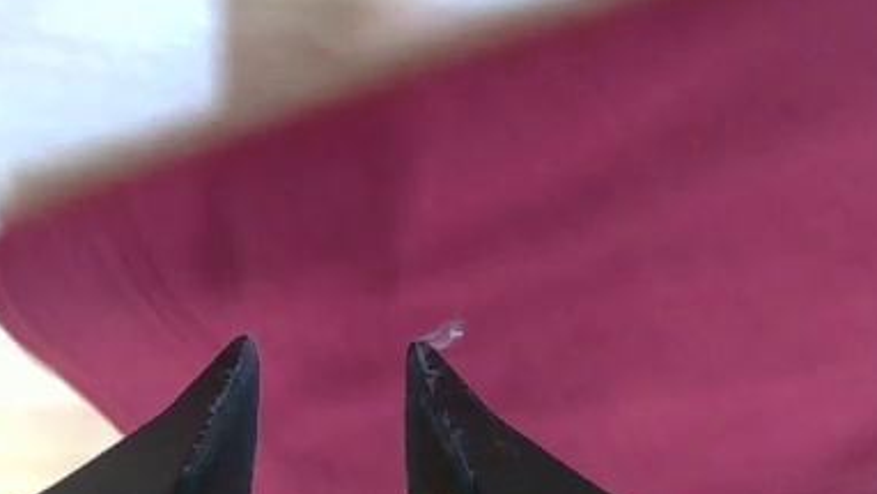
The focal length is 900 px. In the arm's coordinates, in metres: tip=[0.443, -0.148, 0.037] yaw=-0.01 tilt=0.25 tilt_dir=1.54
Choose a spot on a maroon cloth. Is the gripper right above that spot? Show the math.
Maroon cloth: pixel (731, 221)
Spot straight below the gripper: (330, 284)
Gap right in the image ≈ 0.070 m
Gap up in the image ≈ 0.015 m
Image right, in the arm's axes = (cos(yaw), sin(yaw)) = (cos(-0.01), sin(-0.01)) = (1.000, -0.010)
Image up, in the arm's axes = (-sin(yaw), cos(yaw)) = (0.010, 1.000)
Move = gap right × image right + gap up × image up = 0.070 × (1.000, -0.010) + 0.015 × (0.010, 1.000) = (0.070, 0.014) m
Goal = tip + move = (0.443, -0.148) + (0.070, 0.014) = (0.513, -0.134) m
Length of the move = √(0.070² + 0.014²) = 0.071 m
Lined up (within 0.02 m)? 0.071 ≥ 0.02, so no
